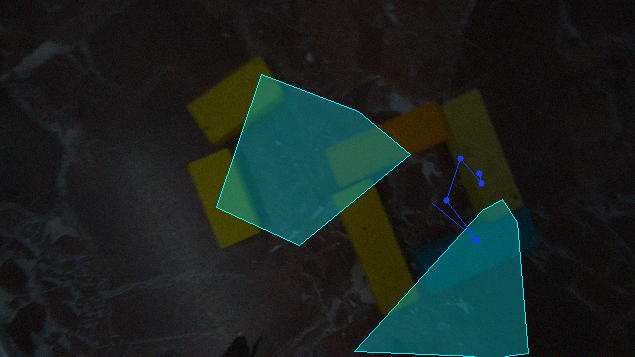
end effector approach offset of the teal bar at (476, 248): 9.7 cm
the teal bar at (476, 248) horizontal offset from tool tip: Right 12.0 cm
